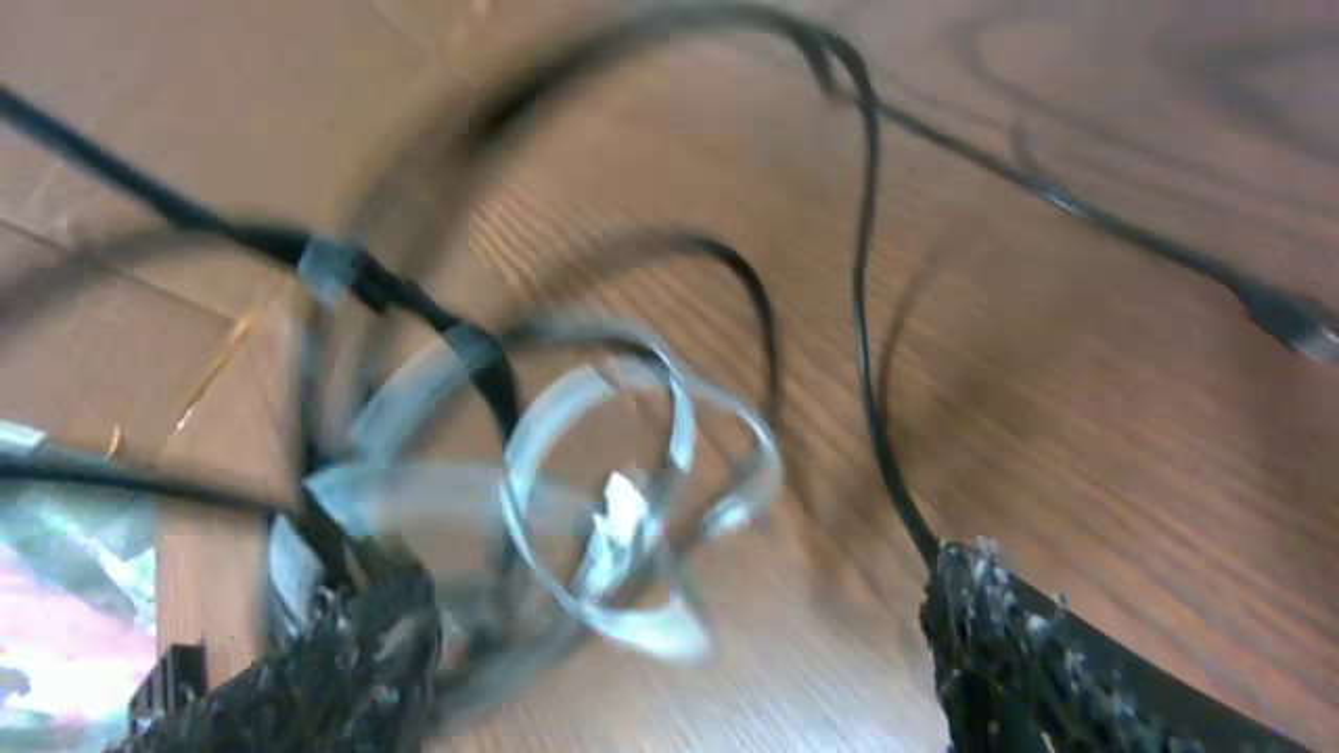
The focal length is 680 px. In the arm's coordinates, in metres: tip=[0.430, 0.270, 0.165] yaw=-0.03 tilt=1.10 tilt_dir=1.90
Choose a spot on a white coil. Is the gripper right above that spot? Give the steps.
White coil: pixel (626, 503)
Going straight down, the gripper lands at: (976, 720)
Error right in the image ≈ -0.142 m
Error up in the image ≈ 0.103 m
Image right, in the arm's axes = (cos(yaw), sin(yaw)) = (cos(-0.03), sin(-0.03)) = (1.000, -0.030)
Image up, in the arm's axes = (-sin(yaw), cos(yaw)) = (0.030, 1.000)
Move = error right * image right + error up * image up = -0.142 * (1.000, -0.030) + 0.103 * (0.030, 1.000) = (-0.139, 0.107) m
New position = tip + move = (0.430, 0.270) + (-0.139, 0.107) = (0.291, 0.377) m
Distance to move = sqrt((-0.139)^2 + 0.107^2) = 0.175 m
Lined up (within 0.02 m)? 0.175 >= 0.02, so no
